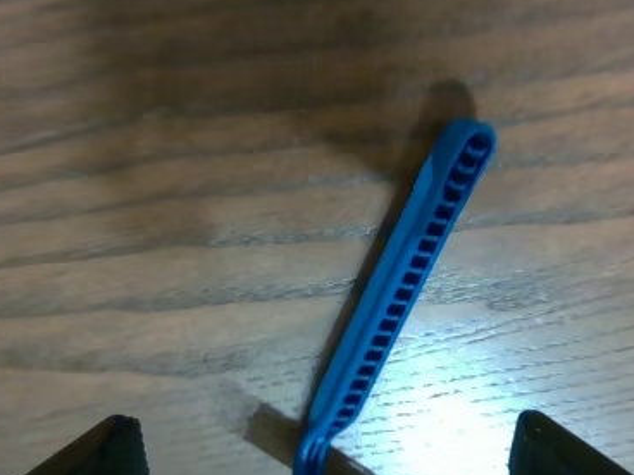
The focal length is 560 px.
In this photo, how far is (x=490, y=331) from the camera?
0.490ft

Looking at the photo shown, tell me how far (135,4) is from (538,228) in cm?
11.3

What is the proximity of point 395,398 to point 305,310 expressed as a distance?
0.04m

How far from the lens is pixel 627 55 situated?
0.13 metres

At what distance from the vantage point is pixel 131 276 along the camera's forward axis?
148mm

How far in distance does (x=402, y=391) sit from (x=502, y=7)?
3.97 inches

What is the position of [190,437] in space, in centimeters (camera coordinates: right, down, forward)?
(-3.6, 5.8, 15.9)

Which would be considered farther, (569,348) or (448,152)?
(569,348)

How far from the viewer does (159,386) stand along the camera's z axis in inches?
6.12

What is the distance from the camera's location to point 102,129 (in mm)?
139

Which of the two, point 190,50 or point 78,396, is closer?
point 190,50

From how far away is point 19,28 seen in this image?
0.13 metres

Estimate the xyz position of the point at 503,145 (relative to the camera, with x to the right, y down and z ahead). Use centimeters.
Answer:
(4.6, -2.3, 13.8)

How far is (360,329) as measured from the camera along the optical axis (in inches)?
5.64

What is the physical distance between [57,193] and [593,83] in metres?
0.14

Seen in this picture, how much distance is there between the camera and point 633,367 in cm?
15.1

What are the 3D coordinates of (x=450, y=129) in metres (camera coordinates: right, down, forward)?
(0.031, -0.025, 0.130)

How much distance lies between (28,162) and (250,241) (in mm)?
60

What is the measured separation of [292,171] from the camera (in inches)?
5.54

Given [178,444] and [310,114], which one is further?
[178,444]

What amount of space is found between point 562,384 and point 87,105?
0.474 feet
